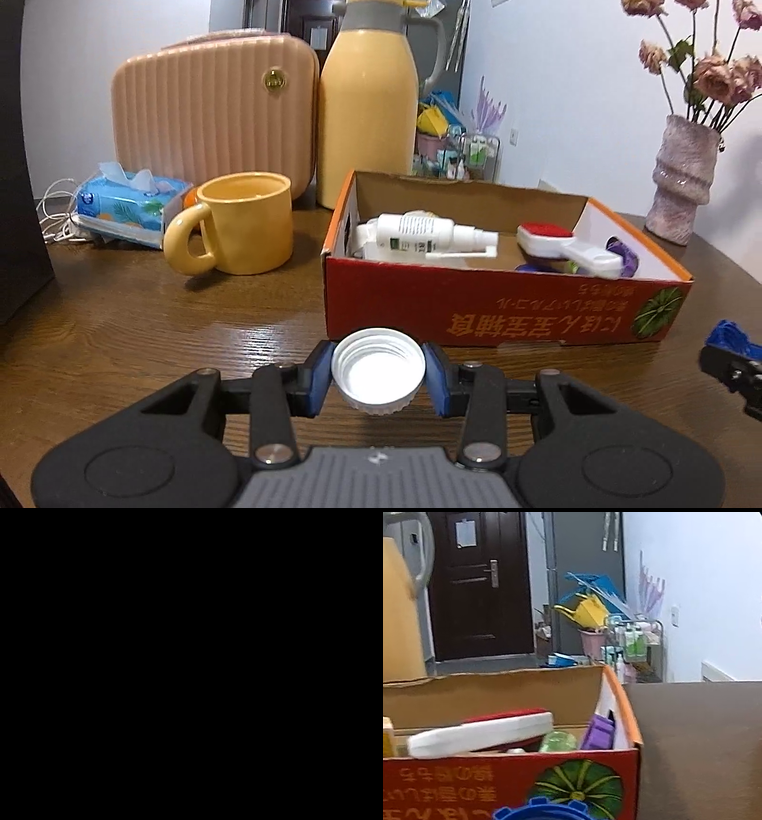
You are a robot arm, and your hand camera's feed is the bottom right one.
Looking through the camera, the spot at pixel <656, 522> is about 2.07 m away.
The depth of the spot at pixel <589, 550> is 2.97 m.
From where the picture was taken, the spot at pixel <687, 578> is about 1.68 m away.
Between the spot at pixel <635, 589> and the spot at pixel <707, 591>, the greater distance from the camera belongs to the spot at pixel <635, 589>.
